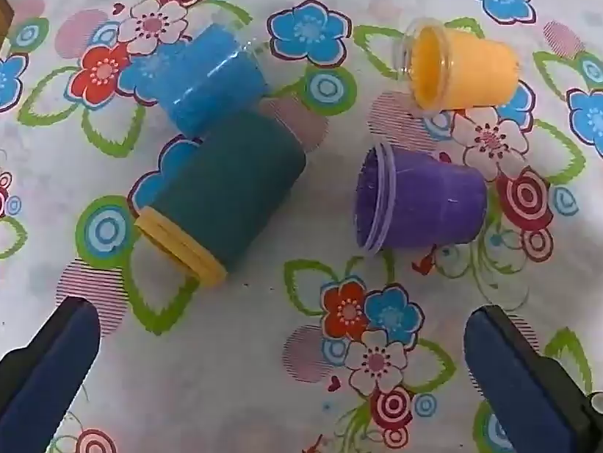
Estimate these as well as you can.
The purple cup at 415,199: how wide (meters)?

That'd be about 0.058m.

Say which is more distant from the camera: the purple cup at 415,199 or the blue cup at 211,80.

The blue cup is more distant.

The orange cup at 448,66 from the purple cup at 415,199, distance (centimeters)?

Just about 10.9cm.

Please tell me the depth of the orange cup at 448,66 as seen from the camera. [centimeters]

Close to 29.6cm.

